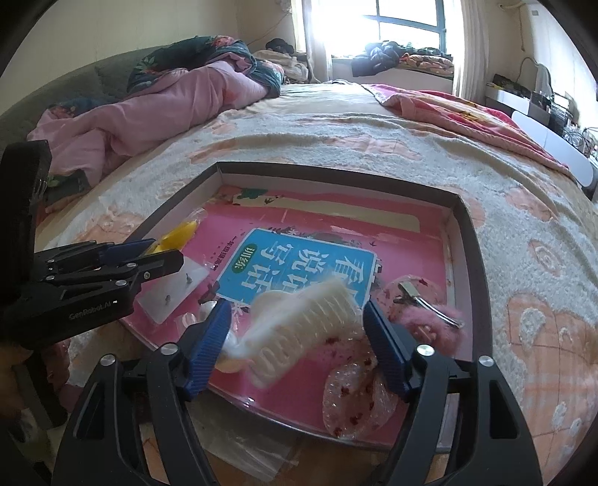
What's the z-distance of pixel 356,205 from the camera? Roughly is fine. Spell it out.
Two hundred forty millimetres
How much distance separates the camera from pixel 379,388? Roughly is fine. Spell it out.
Ninety-two millimetres
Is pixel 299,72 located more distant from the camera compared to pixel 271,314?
Yes
